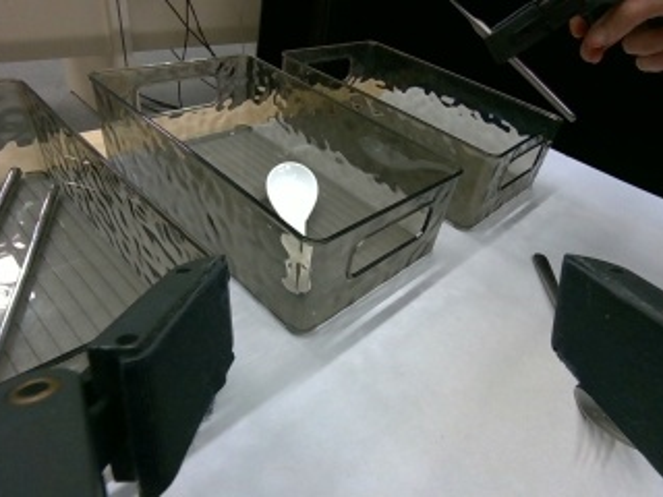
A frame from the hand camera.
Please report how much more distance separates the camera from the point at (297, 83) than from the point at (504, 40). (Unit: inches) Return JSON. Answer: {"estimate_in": 3.3}
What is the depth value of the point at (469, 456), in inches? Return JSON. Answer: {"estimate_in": 9.1}
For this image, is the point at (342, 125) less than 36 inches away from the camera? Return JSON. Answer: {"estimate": true}
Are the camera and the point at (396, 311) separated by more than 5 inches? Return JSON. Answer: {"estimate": true}
